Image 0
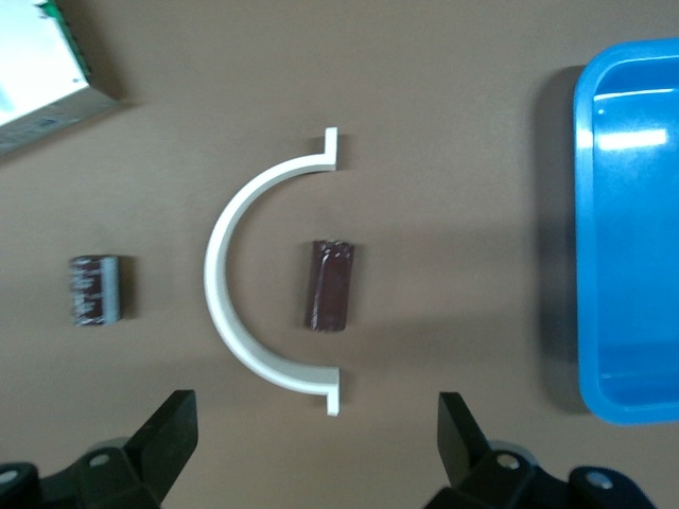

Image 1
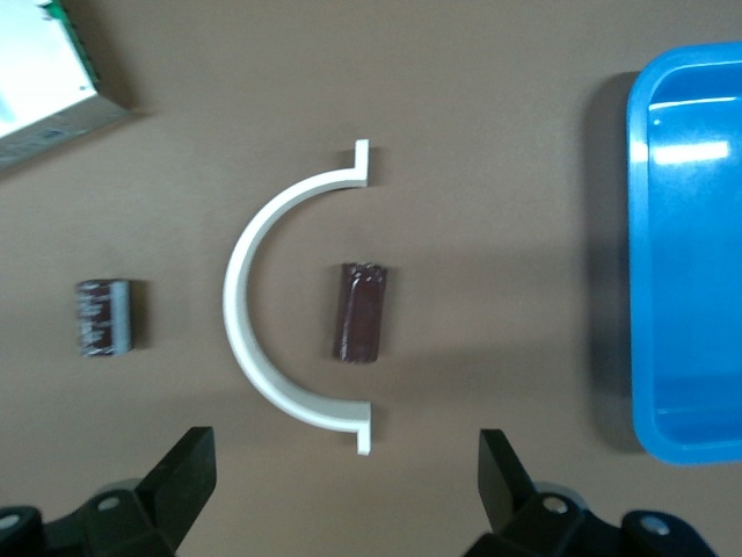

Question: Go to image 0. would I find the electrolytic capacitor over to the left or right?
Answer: Left.

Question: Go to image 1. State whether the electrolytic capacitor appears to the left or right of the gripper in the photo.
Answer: Left.

